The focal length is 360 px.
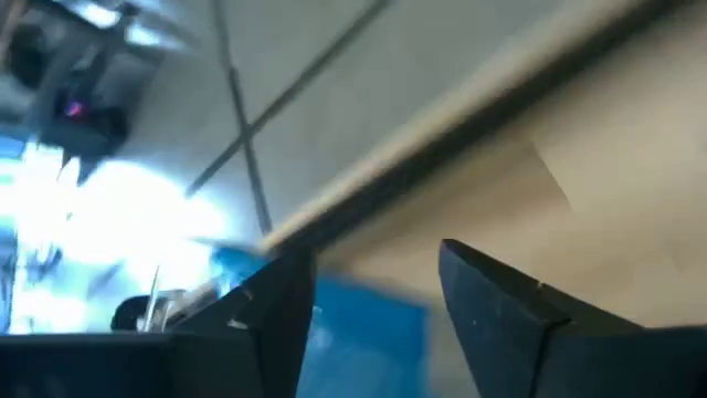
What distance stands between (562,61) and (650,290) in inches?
4.93

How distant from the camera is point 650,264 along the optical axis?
162 millimetres

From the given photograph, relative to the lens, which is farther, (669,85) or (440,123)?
(440,123)

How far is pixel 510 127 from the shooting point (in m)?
0.21

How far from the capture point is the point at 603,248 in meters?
0.17

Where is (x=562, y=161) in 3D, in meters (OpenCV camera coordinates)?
(0.112, -0.020, 0.191)

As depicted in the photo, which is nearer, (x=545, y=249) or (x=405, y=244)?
(x=545, y=249)

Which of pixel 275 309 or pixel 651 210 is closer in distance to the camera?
pixel 275 309

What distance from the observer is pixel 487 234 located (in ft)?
0.69

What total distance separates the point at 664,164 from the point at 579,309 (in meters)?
0.15

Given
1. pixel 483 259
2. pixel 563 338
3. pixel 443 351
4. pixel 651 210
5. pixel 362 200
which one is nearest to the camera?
pixel 563 338

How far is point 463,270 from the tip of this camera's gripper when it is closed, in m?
0.02

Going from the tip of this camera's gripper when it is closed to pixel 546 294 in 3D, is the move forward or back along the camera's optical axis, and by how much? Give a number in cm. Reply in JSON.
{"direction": "back", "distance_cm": 3.7}

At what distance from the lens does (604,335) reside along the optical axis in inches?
2.21

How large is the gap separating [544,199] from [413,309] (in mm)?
100

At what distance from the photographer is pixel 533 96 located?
207mm

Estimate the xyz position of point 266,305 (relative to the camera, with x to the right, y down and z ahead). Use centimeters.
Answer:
(-1.6, 1.9, 6.5)

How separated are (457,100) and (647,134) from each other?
0.10 meters

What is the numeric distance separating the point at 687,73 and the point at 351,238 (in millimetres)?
208

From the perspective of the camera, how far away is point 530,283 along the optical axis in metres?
0.08

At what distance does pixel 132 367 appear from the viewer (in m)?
0.04

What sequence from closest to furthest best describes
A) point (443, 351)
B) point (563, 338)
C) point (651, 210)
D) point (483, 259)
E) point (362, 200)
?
point (563, 338) < point (483, 259) < point (651, 210) < point (443, 351) < point (362, 200)

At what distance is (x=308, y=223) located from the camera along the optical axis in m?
0.30

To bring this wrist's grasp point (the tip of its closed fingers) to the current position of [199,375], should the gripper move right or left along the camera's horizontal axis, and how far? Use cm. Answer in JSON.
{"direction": "left", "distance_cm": 2.6}

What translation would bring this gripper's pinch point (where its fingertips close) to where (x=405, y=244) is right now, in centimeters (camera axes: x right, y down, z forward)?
(2.5, 1.2, 13.3)

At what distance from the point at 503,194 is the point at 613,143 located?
5.8 cm

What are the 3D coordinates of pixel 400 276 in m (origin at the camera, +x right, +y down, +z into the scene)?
(0.032, 0.051, 0.240)
